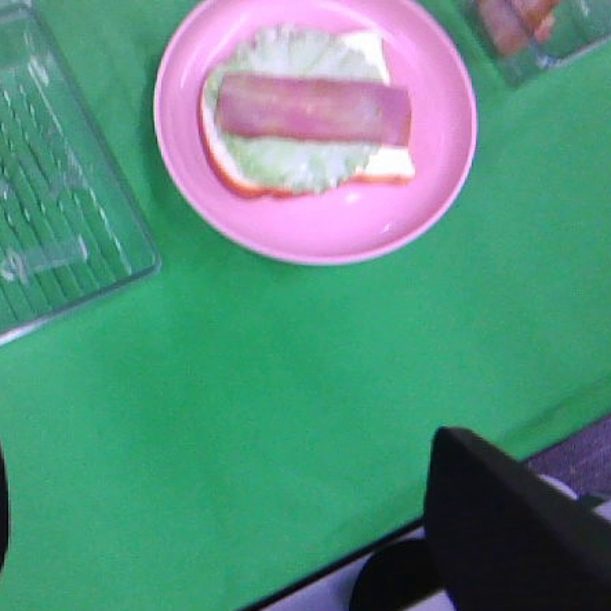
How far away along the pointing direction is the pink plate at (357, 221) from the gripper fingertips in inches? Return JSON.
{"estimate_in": 13}
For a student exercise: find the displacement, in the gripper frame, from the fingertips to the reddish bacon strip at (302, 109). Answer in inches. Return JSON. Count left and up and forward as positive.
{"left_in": -2, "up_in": 1, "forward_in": 14}
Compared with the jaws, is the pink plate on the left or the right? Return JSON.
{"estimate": "right"}
